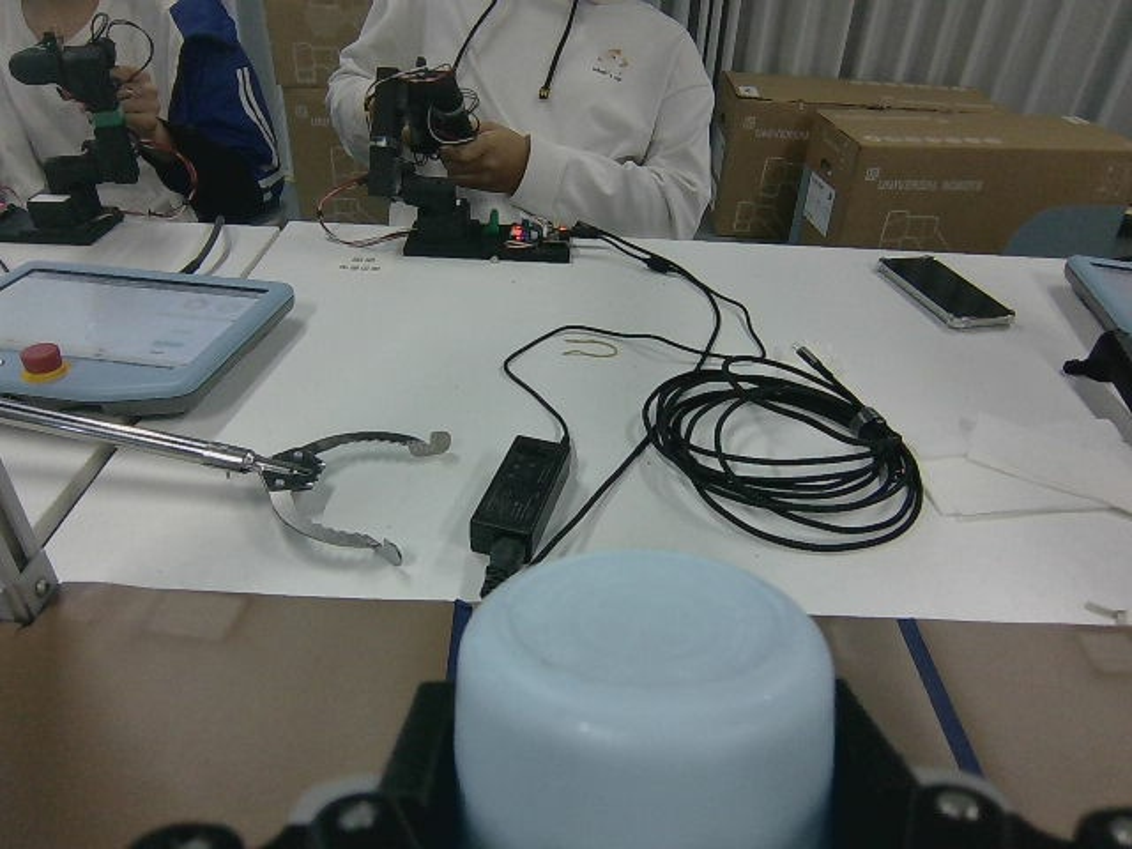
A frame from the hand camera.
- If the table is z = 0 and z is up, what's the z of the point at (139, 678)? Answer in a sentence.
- Relative to the table, the height of the point at (139, 678) is 7.5 centimeters.
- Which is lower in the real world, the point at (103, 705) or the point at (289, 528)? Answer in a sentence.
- Of the point at (103, 705) and the point at (289, 528), the point at (289, 528) is lower.
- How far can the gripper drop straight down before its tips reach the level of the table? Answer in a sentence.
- To bring its tips level with the table, the hand must descend 27.1 centimeters.
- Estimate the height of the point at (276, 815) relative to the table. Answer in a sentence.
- The point at (276, 815) is 7.5 centimeters above the table.
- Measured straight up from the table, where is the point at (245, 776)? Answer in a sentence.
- The point at (245, 776) is 7.5 centimeters above the table.
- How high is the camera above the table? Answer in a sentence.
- The camera is 41.1 centimeters above the table.
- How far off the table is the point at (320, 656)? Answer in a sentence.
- The point at (320, 656) is 7.5 centimeters above the table.
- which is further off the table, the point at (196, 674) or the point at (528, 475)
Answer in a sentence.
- The one that's higher is the point at (196, 674).
